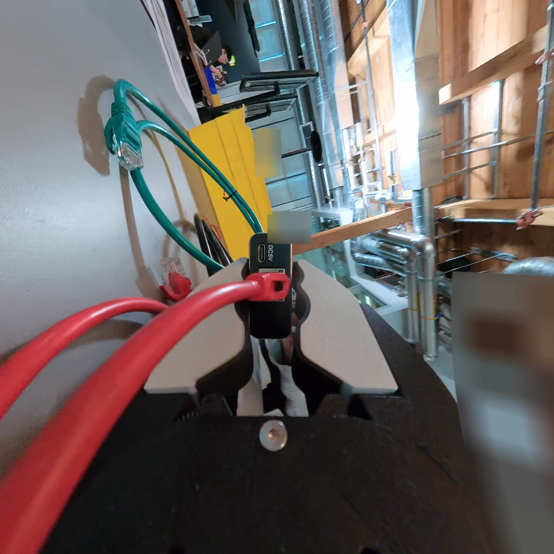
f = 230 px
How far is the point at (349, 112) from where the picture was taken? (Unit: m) 4.29
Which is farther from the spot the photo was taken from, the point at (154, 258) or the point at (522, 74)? point at (522, 74)
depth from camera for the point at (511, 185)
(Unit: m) 2.42
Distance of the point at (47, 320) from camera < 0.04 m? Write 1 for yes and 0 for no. 0
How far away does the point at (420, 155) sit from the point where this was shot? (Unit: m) 2.40
